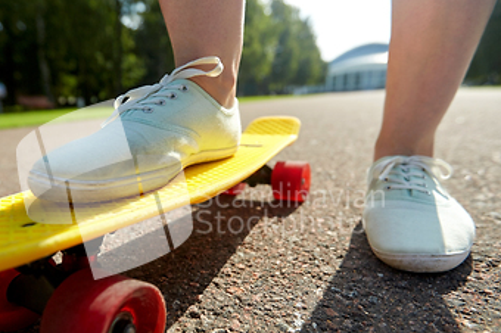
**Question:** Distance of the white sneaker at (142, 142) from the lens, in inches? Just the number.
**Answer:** 17.6

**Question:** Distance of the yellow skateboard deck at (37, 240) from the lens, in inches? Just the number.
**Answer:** 12.9

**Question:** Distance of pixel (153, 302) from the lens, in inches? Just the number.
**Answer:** 14.6

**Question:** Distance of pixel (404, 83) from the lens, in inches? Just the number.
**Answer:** 23.4

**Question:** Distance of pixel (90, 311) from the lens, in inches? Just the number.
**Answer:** 13.2

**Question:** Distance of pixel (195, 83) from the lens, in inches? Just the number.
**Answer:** 21.2

